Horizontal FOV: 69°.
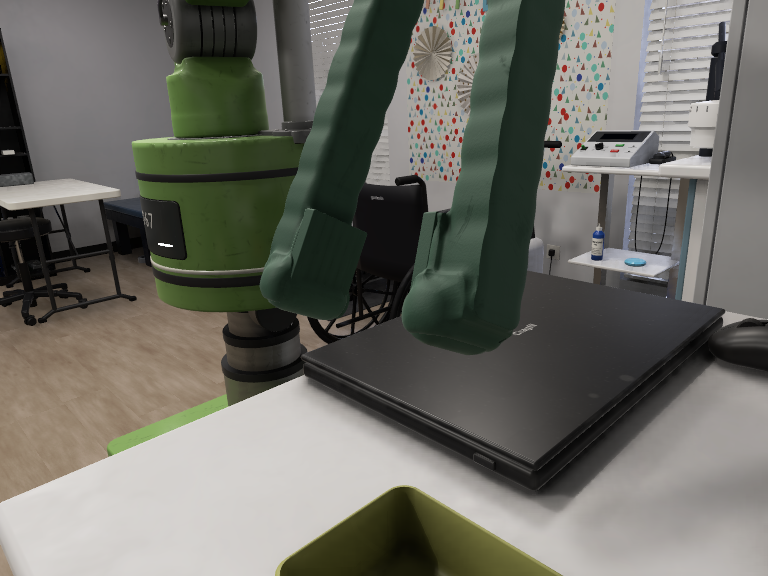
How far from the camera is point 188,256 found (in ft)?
2.80

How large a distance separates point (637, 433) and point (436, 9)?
3.57 m

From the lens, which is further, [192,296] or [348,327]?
[348,327]

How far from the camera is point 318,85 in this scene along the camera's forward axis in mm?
4477

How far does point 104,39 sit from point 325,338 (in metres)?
3.77

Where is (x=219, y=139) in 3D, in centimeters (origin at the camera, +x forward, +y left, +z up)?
(81.6, 24.0, 21.7)

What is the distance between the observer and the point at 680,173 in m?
2.00

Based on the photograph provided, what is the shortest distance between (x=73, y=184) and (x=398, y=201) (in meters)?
2.76

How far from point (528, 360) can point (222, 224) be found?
0.55 meters

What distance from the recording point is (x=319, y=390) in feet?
1.49

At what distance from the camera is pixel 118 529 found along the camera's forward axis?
1.013 feet

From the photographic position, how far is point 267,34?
4.74m

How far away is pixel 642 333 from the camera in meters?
0.48

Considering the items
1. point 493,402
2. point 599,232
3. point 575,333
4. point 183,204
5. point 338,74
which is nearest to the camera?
point 338,74

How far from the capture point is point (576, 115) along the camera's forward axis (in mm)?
2971

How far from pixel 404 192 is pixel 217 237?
148.8 cm

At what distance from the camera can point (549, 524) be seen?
29.8 cm

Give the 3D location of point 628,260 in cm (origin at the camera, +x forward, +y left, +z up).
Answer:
(250.7, -109.8, 12.3)

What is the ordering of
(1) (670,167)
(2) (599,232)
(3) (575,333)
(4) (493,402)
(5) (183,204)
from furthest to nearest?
1. (2) (599,232)
2. (1) (670,167)
3. (5) (183,204)
4. (3) (575,333)
5. (4) (493,402)

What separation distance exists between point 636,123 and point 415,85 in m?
1.49

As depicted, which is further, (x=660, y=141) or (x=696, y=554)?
(x=660, y=141)

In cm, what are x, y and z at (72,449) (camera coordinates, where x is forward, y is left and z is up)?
(206.2, 115.0, -59.6)

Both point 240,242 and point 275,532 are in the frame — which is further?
point 240,242
